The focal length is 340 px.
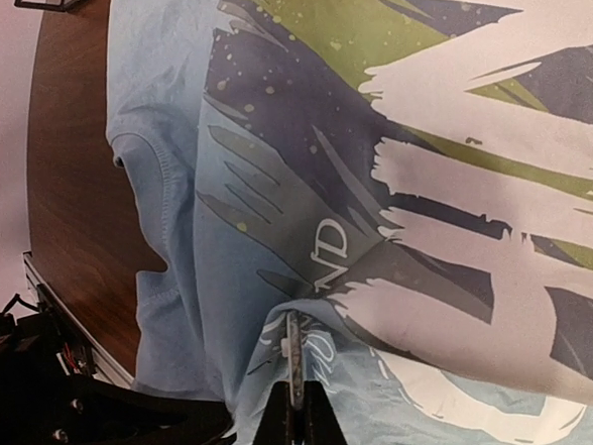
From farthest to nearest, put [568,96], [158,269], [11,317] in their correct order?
[11,317]
[158,269]
[568,96]

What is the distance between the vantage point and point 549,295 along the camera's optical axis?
96mm

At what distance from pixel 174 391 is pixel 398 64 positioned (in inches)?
6.28

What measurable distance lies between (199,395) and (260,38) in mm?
139

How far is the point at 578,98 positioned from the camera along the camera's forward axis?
0.09 meters

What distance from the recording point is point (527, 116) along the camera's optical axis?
0.317 ft

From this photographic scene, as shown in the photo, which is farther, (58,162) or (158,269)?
(58,162)

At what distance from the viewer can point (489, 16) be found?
0.10 metres

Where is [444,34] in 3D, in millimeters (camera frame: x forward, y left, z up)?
(108, -56, 71)

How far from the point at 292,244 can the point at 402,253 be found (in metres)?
0.04

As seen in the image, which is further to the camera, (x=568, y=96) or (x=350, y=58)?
(x=350, y=58)

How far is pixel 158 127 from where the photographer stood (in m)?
0.17

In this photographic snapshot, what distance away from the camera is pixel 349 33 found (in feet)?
0.40

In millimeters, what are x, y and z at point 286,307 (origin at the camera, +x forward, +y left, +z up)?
(109, 3, -27)

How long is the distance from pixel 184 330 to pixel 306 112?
0.10 metres

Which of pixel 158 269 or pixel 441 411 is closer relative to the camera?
pixel 441 411

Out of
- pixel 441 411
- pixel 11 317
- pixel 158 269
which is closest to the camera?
pixel 441 411

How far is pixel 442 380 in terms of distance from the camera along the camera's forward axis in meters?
0.12

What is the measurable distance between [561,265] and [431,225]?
2.03 inches

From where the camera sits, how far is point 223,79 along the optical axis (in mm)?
109

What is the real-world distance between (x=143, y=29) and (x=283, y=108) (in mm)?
154

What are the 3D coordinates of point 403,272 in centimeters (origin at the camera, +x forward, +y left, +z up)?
(12.3, -4.0, -1.9)

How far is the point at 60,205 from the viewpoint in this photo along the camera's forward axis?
0.34 metres
